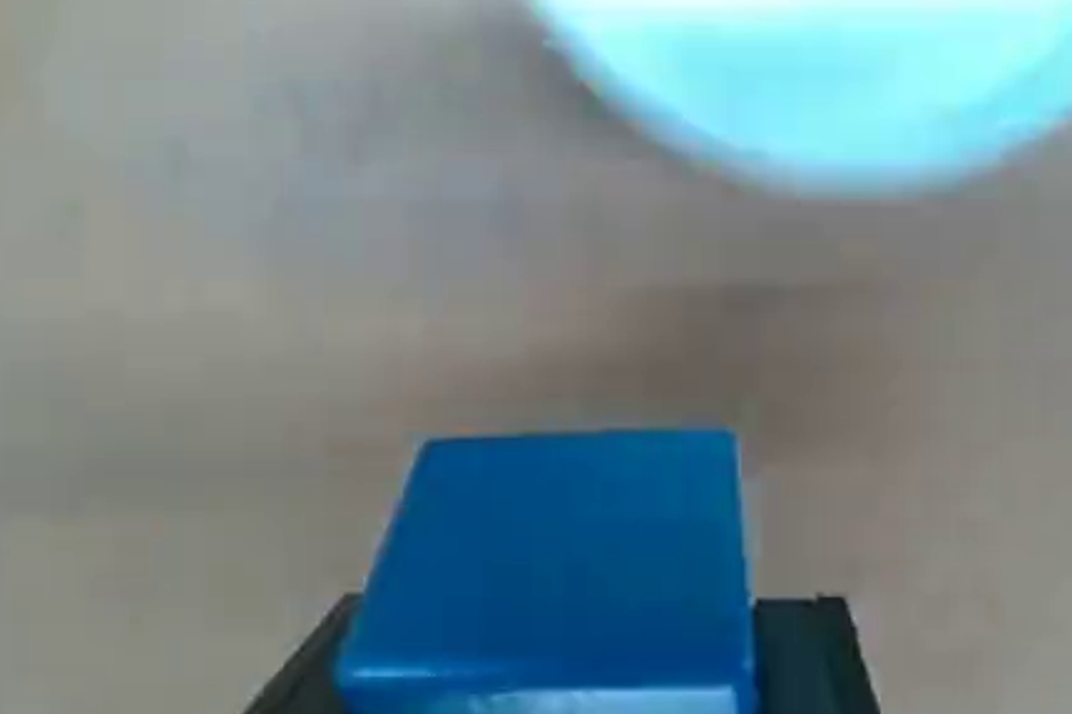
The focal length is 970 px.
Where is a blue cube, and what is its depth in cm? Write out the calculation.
Pixel: (545, 665)
Endpoints: (339, 666), (752, 666)
Size in pixels = 752 - 339 = 413 px
True size ≈ 4.7 cm
Distance from the camera = focal length · true size / size in pixels = 970 · 4.7 / 413 = 11.0 cm
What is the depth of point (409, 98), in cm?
26.0
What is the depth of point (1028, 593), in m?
0.32
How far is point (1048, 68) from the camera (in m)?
0.25
